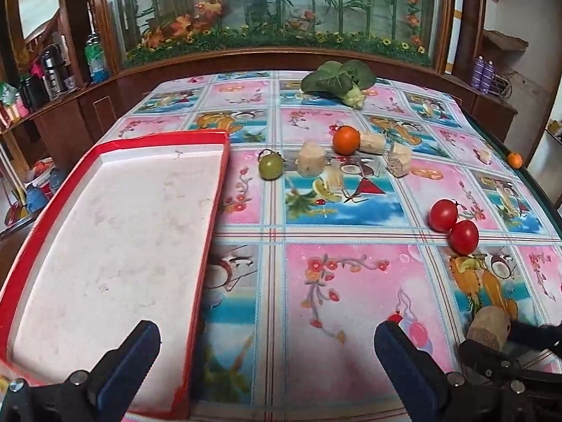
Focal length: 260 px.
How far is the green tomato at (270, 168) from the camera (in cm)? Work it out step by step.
Actual size ~ 2.9 cm
Edges: (270, 152), (270, 180)
Size in pixels = 180 - 152 = 28 px
Distance from the camera = focal length * actual size / size in pixels = 260 * 2.9 / 28 = 26.9 cm
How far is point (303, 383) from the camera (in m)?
0.141
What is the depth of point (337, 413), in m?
0.127
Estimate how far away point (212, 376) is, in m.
0.145
